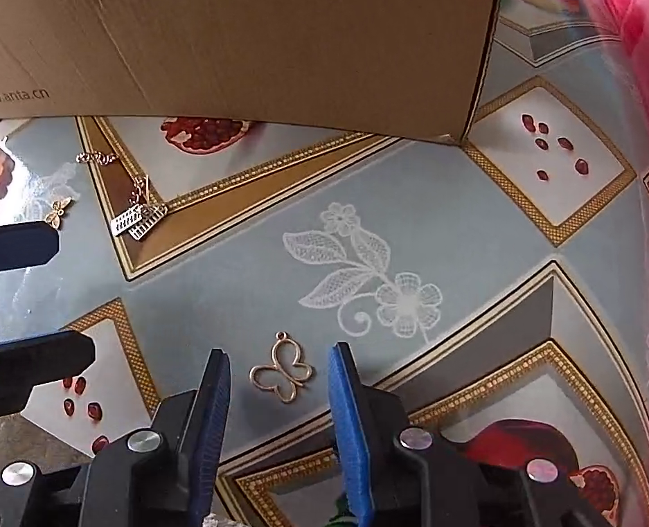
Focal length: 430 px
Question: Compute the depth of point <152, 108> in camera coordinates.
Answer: about 17.7 centimeters

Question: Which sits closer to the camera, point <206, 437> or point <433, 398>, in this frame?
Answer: point <206, 437>

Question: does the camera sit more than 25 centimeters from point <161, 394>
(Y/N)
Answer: N

